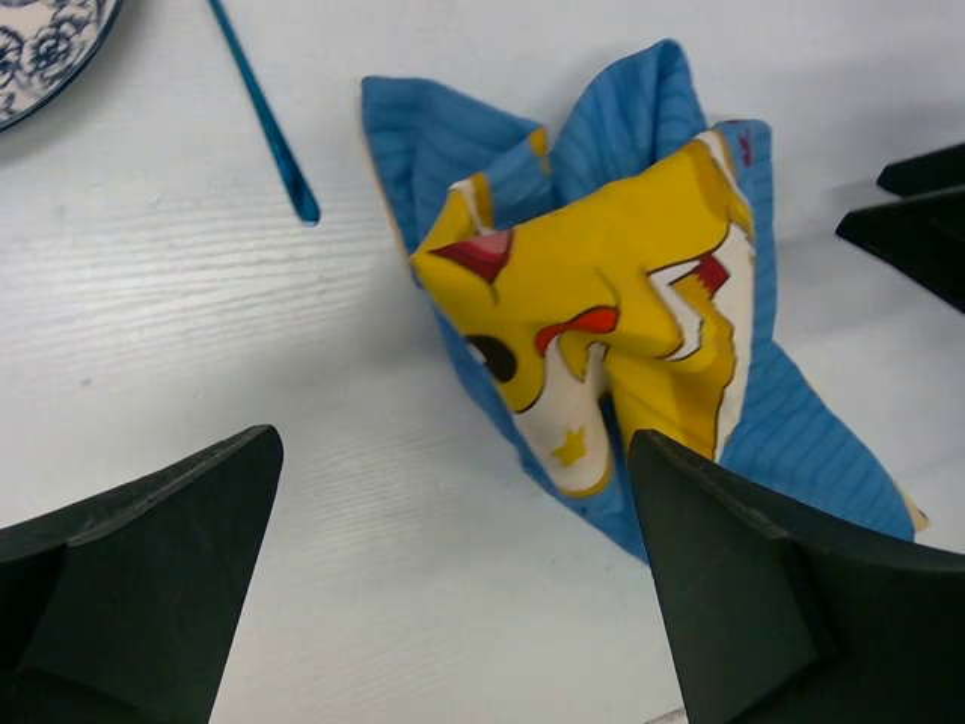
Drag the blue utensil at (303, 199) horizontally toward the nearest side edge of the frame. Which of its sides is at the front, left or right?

left

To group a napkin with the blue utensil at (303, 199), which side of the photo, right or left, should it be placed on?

left

